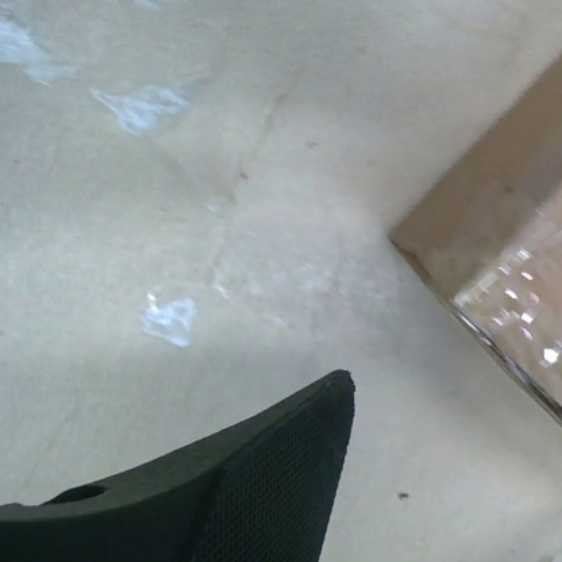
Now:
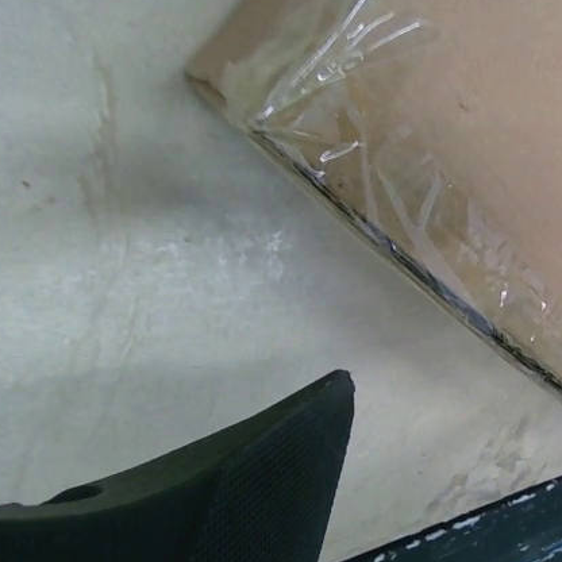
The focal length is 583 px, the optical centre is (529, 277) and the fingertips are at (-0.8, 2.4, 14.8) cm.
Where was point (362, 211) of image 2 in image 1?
[514, 358]
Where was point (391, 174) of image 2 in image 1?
[536, 331]
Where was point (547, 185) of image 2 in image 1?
out of view
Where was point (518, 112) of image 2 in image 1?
out of view
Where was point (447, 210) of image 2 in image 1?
out of view
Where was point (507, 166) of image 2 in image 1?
out of view
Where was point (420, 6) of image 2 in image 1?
out of view
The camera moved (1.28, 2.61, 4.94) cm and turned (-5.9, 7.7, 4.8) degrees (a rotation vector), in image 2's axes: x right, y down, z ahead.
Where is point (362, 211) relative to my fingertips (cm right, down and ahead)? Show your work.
In image 1: (514, 358)
Lens distortion: small
Corrected for the turn = (514, 358) rotated by (5.9, -7.7, -4.8) degrees = (440, 302)
Disparity in y = 302 - 211 = 91 px
Pixels from centre = 302 - 277 = 25 px
Depth = (focal length * move down - pixels from centre * move ahead) / disparity = (583 * 2.61 - 25 * 4.94) / 91 = (1521.63 - 123.5) / 91 = 1398.13 / 91 = 15.4 cm
Right of the camera = (x - centre x) * depth / focal length = (362 - 529) * 15.4 / 583 = -4.4 cm
Down from the camera = (y - centre y) * depth / focal length = (211 - 277) * 15.4 / 583 = -1.7 cm
From the fingertips = (right, down, depth) - fingertips = (-4.4, -1.7, 15.4) - (-0.8, 2.4, 14.8) = (-3.6, -4.1, 0.6) cm
Between the fingers? no
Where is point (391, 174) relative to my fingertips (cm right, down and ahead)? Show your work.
In image 1: (536, 331)
Lens distortion: small
Corrected for the turn = (536, 331) rotated by (5.9, -7.7, -4.8) degrees = (459, 273)
Disparity in y = 273 - 174 = 99 px
Pixels from centre = 273 - 277 = -4 px
Depth = (focal length * move down - pixels from centre * move ahead) / disparity = (583 * 2.61 - (-4) * 4.94) / 99 = (1521.63 - (-19.76)) / 99 = 1541.39 / 99 = 15.6 cm
Right of the camera = (x - centre x) * depth / focal length = (391 - 529) * 15.6 / 583 = -3.7 cm
Down from the camera = (y - centre y) * depth / focal length = (174 - 277) * 15.6 / 583 = -2.8 cm
From the fingertips = (right, down, depth) - fingertips = (-3.7, -2.8, 15.6) - (-0.8, 2.4, 14.8) = (-2.9, -5.2, 0.8) cm
Between the fingers? no
